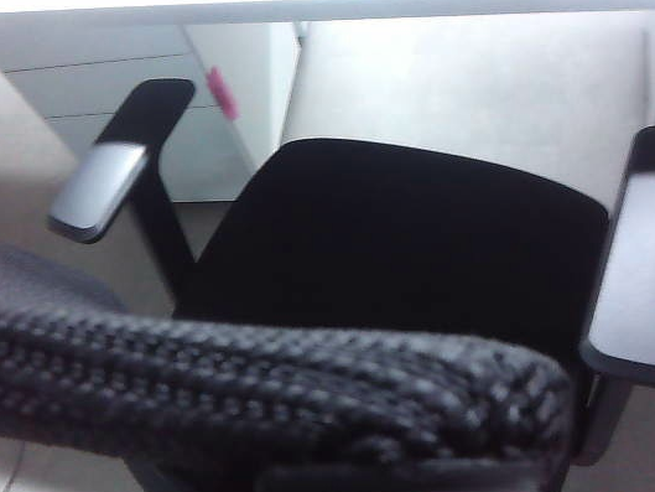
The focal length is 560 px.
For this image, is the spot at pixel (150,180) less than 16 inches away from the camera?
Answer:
no
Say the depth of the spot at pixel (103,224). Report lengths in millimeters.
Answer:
about 595 millimeters
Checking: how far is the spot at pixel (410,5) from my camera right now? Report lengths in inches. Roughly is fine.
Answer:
about 19 inches
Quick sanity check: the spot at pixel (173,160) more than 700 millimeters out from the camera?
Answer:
yes
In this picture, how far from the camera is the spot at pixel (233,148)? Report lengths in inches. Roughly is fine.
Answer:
about 47 inches
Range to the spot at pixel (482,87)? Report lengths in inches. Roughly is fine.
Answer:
about 57 inches
